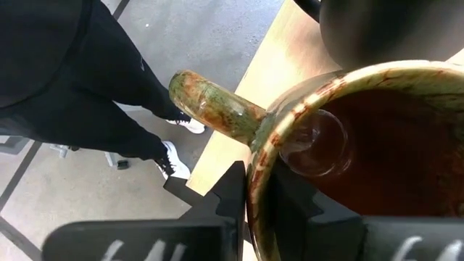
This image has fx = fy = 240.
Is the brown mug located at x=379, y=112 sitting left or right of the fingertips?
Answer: My answer: right.
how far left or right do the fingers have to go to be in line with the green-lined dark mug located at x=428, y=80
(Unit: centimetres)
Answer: Just about 5.9 centimetres to the right.
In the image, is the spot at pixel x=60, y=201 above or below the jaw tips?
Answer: In the image, the spot at pixel x=60, y=201 is below the jaw tips.
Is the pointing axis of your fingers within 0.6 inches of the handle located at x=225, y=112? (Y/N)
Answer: N.
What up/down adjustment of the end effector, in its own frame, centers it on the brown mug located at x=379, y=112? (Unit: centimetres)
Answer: The gripper should go 2.1 centimetres up.
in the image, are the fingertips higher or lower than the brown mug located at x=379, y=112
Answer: In the image, the fingertips appear lower than the brown mug located at x=379, y=112.
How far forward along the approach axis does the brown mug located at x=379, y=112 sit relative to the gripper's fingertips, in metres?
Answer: Approx. 0.027 metres.
